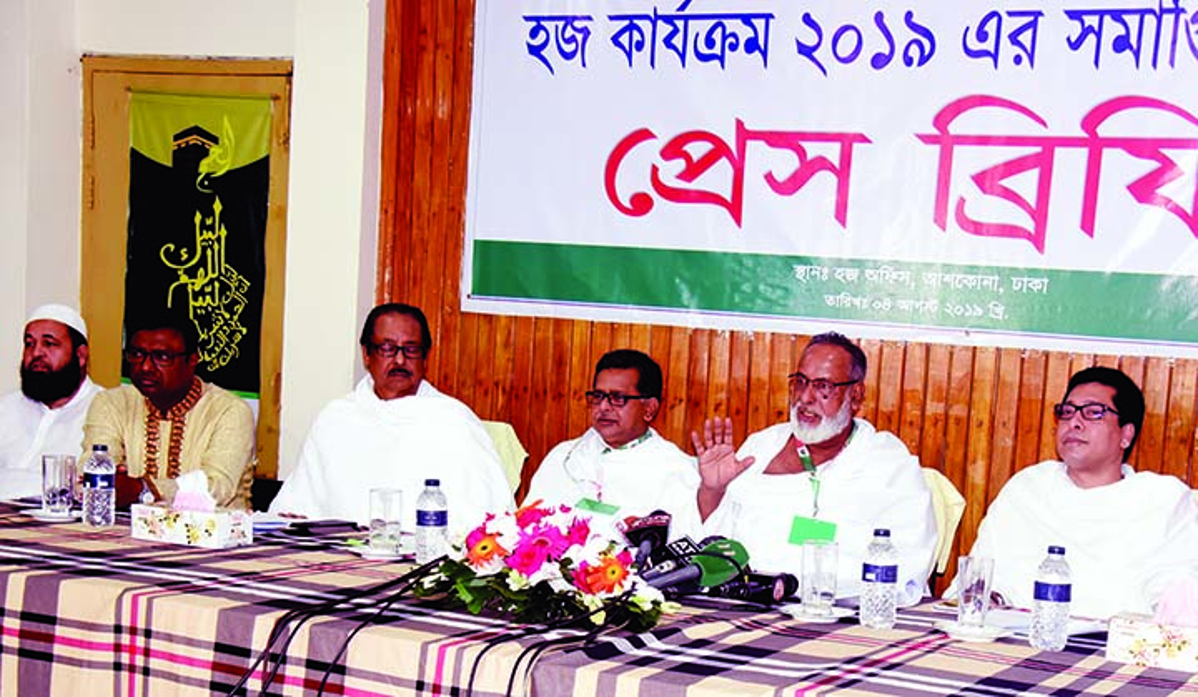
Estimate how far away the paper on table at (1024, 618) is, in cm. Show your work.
Edge pixels: (987, 620), (1107, 628)
Actual span across the line of sight: about 26.3 cm
Span in the image = sqrt((1107 - 987)^2 + (628 - 620)^2) = 120 px
Focal length: about 1440 px
Depth = focal length * actual span / span in the image = 1440 * 26.3 / 120 = 315.6 cm
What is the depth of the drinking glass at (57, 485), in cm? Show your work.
Edge pixels: (60, 454), (57, 516)
Actual span across the line of sight: about 17.6 cm
Span in the image = sqrt((60 - 57)^2 + (516 - 454)^2) = 62 px
Depth = focal length * actual span / span in the image = 1440 * 17.6 / 62 = 408.8 cm
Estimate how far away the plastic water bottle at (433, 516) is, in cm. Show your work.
Edge pixels: (432, 478), (431, 561)
Actual span across the line of sight: about 20.5 cm
Span in the image = sqrt((432 - 431)^2 + (561 - 478)^2) = 83 px
Depth = focal length * actual span / span in the image = 1440 * 20.5 / 83 = 355.7 cm
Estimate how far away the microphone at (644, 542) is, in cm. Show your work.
Edge pixels: (643, 515), (643, 568)
Actual span across the line of sight: about 13.2 cm
Span in the image = 568 - 515 = 53 px
Depth = focal length * actual span / span in the image = 1440 * 13.2 / 53 = 358.6 cm
